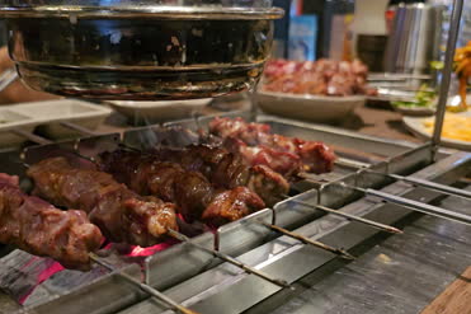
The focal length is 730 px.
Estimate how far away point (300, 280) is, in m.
0.501
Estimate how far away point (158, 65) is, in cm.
44.4
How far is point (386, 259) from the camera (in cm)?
52.5
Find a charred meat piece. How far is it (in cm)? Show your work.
Pixel: (180, 187)
Edge pixels: (100, 158), (260, 209)
Size in the image = sqrt((260 - 100)**2 + (209 - 158)**2) = 168 px
Actual size ~ 12.7 cm
Distance from the camera = focal length * actual size / size in the image = 730 * 12.7 / 168 = 55.2 cm
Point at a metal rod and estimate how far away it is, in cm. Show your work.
Pixel: (227, 258)
Edge pixels: (168, 230), (288, 286)
Size in the image = sqrt((288 - 168)**2 + (286 - 230)**2) = 132 px
Actual size ~ 8.8 cm
Distance from the camera = focal length * actual size / size in the image = 730 * 8.8 / 132 = 48.7 cm
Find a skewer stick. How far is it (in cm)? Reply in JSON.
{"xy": [156, 294], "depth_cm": 42.7}
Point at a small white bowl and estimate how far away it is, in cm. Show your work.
Pixel: (309, 106)
Edge pixels: (258, 102), (361, 106)
Size in the image = sqrt((361 - 258)**2 + (106 - 102)**2) = 103 px
Actual size ~ 12.3 cm
Distance from the camera = focal length * actual size / size in the image = 730 * 12.3 / 103 = 87.2 cm
